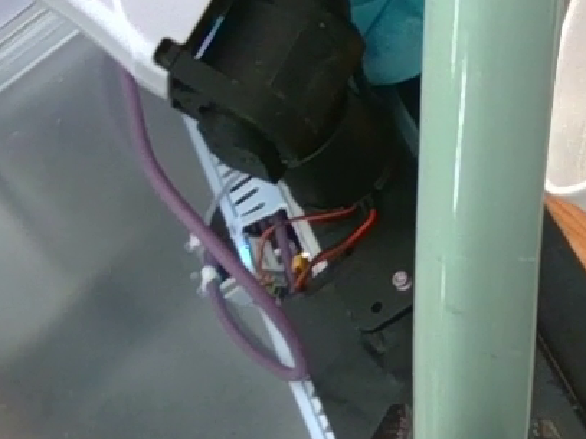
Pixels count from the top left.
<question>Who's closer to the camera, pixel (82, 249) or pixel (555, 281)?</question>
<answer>Pixel (555, 281), by the look of it.</answer>
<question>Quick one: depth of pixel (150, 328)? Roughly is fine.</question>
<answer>23 in or so.</answer>
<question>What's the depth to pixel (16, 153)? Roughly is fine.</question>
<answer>I'd estimate 28 in.</answer>
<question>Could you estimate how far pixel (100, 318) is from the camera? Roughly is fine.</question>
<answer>That's 24 in.</answer>
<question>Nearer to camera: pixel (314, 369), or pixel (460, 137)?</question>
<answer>Pixel (460, 137) is closer to the camera.</answer>
